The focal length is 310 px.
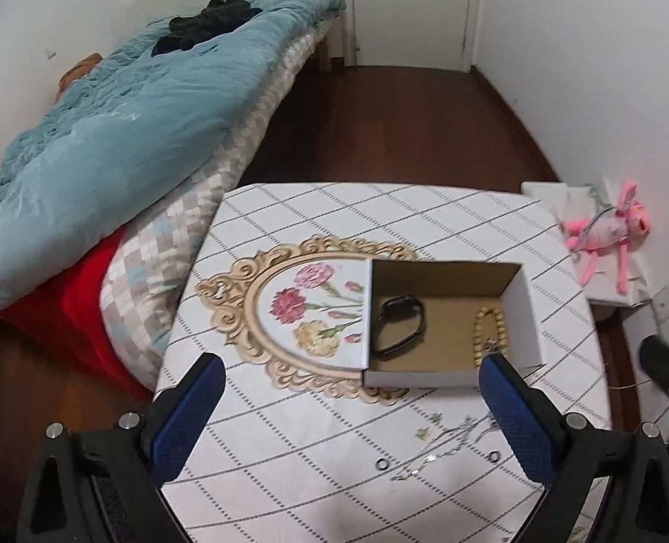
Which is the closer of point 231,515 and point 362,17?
point 231,515

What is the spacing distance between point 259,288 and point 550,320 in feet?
1.270

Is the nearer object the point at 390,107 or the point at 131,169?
the point at 131,169

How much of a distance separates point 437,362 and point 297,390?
0.515 feet

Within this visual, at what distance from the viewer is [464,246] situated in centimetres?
41.0

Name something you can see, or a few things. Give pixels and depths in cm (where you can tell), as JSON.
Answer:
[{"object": "black wristband", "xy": [401, 331], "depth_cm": 34.7}, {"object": "open cardboard box", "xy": [527, 321], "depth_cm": 28.2}, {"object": "white patterned table", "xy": [348, 215], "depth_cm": 45.6}, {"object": "beige bead bracelet", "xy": [489, 326]}, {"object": "thin silver chain", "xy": [434, 455]}, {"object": "blue quilt", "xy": [121, 124], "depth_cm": 38.1}]

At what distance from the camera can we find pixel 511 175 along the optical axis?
3.827 feet

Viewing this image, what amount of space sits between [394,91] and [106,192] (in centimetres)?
174.9

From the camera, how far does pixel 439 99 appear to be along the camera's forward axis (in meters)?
1.570

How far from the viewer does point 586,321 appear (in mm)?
321

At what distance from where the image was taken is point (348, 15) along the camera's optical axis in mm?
1568

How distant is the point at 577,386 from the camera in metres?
0.277

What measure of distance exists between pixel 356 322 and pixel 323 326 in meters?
0.039

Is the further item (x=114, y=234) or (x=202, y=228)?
(x=202, y=228)

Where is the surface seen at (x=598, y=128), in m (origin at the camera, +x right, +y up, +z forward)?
(0.900, 0.490, 0.688)

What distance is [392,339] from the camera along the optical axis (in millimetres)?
343

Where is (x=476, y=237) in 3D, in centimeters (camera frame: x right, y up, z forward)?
(20.6, 4.9, 41.6)

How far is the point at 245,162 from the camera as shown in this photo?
24.67 inches
